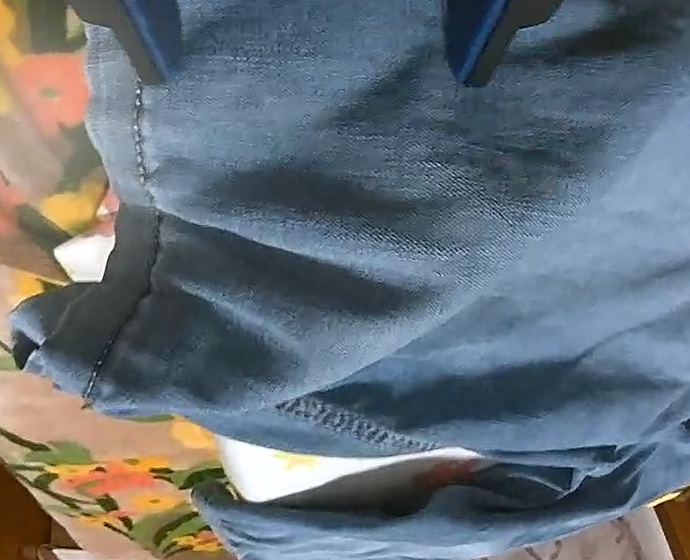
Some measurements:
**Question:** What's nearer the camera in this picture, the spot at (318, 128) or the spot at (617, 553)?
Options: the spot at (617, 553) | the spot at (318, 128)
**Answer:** the spot at (318, 128)

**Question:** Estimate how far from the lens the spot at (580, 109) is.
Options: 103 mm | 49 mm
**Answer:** 103 mm

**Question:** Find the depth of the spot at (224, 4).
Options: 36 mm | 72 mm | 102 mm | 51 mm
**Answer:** 102 mm

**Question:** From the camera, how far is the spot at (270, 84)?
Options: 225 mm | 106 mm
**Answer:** 106 mm

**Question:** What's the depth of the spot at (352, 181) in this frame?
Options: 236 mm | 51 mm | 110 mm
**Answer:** 110 mm

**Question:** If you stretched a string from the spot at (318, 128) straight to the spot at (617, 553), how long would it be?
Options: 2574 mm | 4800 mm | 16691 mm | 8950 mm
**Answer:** 2574 mm

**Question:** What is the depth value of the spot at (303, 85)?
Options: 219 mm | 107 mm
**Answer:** 107 mm

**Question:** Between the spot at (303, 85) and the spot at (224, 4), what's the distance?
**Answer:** 24 mm.

